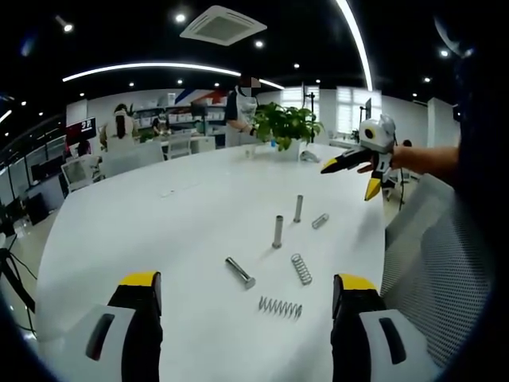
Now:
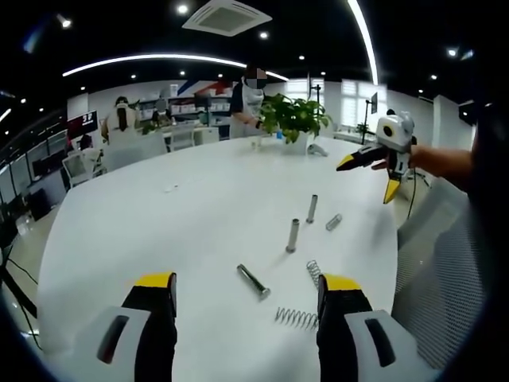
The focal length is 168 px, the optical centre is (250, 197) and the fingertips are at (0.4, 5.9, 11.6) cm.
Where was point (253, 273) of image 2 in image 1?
[239, 264]
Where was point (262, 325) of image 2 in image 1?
[247, 313]
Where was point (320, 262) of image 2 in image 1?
[304, 255]
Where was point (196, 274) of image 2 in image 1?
[186, 267]
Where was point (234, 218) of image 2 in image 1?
[225, 218]
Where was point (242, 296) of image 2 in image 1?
[229, 286]
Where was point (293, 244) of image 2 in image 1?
[279, 240]
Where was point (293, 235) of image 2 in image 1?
[278, 232]
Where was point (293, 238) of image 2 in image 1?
[278, 234]
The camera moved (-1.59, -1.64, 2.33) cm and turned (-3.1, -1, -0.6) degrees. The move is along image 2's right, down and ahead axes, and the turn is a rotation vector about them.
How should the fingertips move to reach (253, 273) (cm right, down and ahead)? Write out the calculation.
Same point in image 1: (239, 264)
Lens distortion: small
Without the rotation = (239, 264) rotated by (3.1, 1, 0.6) degrees = (241, 254)
Shift in y = 254 − 273 = -19 px
Pixels from centre = 254 − 197 = 57 px
Depth = (focal length × move down − pixels from centre × move ahead) ÷ shift = (168 × (-1.64) − 57 × 2.33) ÷ (-19) = (-275.52 − 132.81) ÷ (-19) = -408.33 ÷ (-19) = 21.5 cm
Right of the camera ≈ 0.4 cm
Down from the camera ≈ 10.5 cm
Offset = (right, down, depth) − fingertips = (0.4, 10.5, 21.5) − (0.4, 5.9, 11.6) = (0.0, 4.6, 9.9) cm
Is that point where the fingertips would close? no
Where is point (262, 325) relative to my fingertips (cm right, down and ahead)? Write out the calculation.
Same point in image 1: (247, 313)
Lens distortion: too large to triangulate
Depth by eye ≈ 14.6 cm
Right of the camera ≈ 1.2 cm
Down from the camera ≈ 14.1 cm
Offset = (right, down, depth) − fingertips = (1.2, 14.1, 14.6) − (0.4, 5.9, 11.6) = (0.8, 8.2, 3.0) cm
Is that point where the fingertips would close? no
